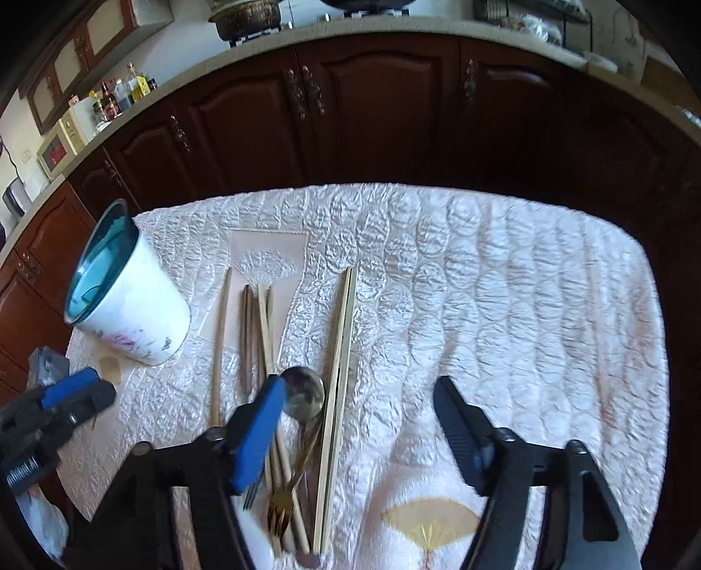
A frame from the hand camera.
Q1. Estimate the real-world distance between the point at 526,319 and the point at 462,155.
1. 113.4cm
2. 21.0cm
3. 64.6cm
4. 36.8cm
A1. 3

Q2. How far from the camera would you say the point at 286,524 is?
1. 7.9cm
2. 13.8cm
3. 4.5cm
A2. 2

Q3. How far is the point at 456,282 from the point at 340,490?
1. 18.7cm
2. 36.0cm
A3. 1

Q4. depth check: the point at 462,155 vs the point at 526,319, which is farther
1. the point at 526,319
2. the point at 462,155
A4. 2

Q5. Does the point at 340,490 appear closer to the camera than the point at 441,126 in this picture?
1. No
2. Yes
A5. 2

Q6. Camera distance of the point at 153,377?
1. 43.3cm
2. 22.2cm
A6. 2

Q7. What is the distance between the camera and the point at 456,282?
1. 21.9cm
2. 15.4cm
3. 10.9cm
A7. 1

